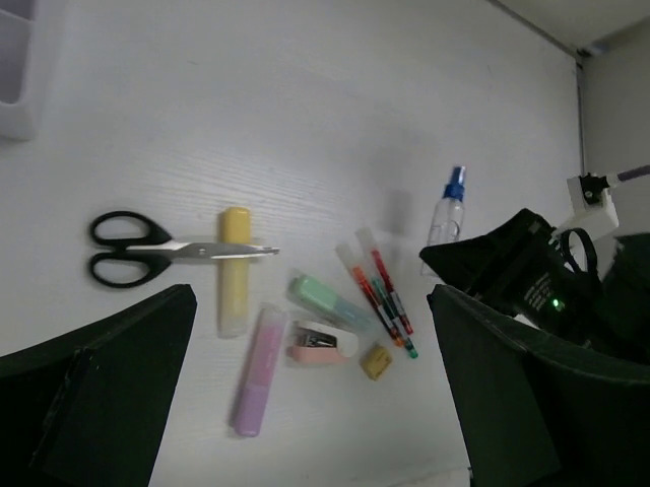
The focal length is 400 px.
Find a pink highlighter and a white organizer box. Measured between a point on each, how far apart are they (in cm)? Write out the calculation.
Pink highlighter: at (274, 320), depth ~ 38.7 cm
White organizer box: at (30, 22), depth ~ 23.3 cm
Offset across the image ~ 23.7 cm
Depth offset = 38.7 - 23.3 = 15.4 cm
Total distance = sqrt(offset across the image**2 + depth offset**2) = sqrt(23.7**2 + 15.4**2) = 28.3 cm
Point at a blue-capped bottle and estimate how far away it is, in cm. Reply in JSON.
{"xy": [450, 208], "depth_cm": 46.5}
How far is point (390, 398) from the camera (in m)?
0.458
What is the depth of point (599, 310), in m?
0.294
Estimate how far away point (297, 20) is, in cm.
43.9
